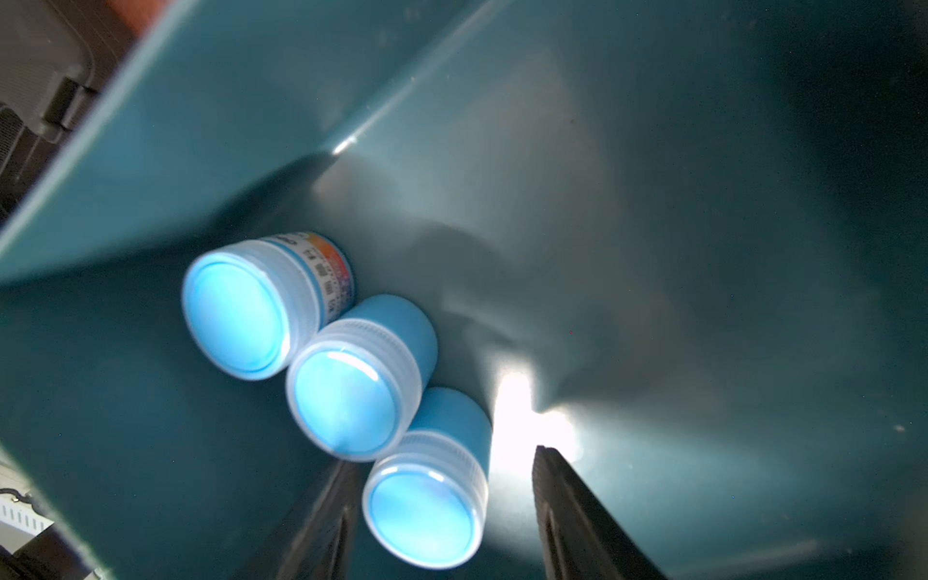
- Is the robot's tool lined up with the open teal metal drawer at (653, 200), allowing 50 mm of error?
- nope
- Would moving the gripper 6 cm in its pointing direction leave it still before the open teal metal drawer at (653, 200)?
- nope
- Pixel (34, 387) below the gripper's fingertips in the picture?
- nope
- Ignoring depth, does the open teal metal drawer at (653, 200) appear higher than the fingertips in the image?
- yep
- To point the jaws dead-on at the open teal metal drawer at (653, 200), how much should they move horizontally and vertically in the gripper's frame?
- right: 2.2 in, up: 2.6 in
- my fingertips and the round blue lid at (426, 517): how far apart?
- 0.5 in
